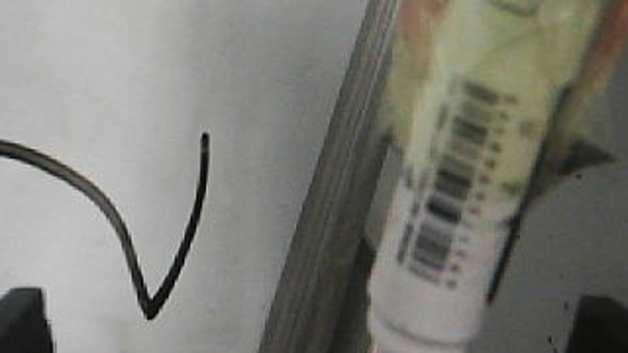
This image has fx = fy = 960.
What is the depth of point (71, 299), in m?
0.220
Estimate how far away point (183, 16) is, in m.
0.242
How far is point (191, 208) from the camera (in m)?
0.241
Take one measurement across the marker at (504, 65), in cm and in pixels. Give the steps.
Actual size: about 2.3 cm
Endpoints: (395, 46), (602, 82)
Apparent size = sqrt((602 - 395)^2 + (82 - 46)^2) = 210 px
